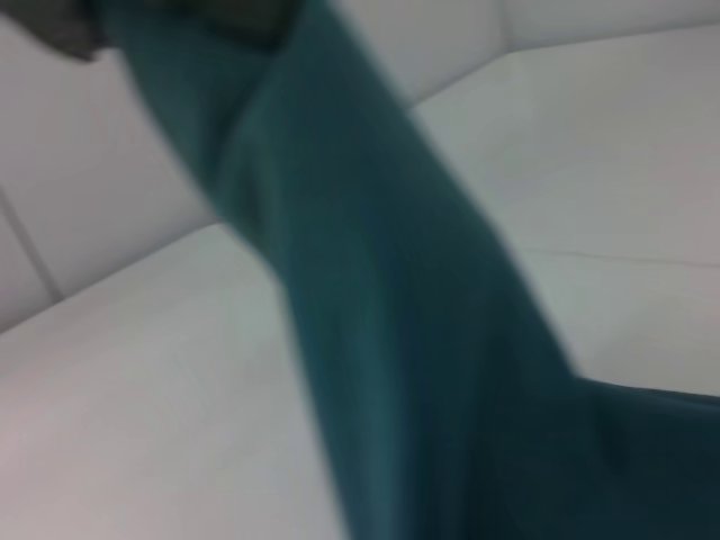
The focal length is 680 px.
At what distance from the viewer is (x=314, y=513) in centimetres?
29.7

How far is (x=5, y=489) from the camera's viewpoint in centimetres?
38.7

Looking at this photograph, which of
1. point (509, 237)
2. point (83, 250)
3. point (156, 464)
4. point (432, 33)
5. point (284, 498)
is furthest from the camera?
point (432, 33)

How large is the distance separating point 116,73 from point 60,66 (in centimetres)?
5.3

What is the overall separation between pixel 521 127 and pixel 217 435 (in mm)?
500

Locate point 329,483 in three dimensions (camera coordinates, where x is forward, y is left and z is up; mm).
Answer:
(313, 17, -96)

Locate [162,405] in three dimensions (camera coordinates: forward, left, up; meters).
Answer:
(0.422, 0.126, -0.082)

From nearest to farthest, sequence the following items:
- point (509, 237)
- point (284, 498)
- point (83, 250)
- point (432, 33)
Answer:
point (284, 498) < point (509, 237) < point (83, 250) < point (432, 33)

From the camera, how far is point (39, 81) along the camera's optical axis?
0.636 meters

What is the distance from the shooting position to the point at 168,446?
38.0 centimetres

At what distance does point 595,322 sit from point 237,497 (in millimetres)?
204

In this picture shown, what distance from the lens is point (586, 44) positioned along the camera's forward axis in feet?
3.261

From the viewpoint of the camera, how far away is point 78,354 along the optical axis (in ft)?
1.731

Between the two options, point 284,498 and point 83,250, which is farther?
point 83,250

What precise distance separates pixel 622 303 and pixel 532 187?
0.697ft

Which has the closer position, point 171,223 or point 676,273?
point 676,273

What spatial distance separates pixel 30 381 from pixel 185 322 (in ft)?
0.385

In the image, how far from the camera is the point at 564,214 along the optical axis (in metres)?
0.502

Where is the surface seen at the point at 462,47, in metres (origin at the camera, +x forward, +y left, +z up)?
(1.006, -0.141, 0.330)

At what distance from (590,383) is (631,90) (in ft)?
1.722

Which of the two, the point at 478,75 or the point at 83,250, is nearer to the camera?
the point at 83,250

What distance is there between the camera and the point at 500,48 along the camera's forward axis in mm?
1060

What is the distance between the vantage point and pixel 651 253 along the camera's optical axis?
415 millimetres
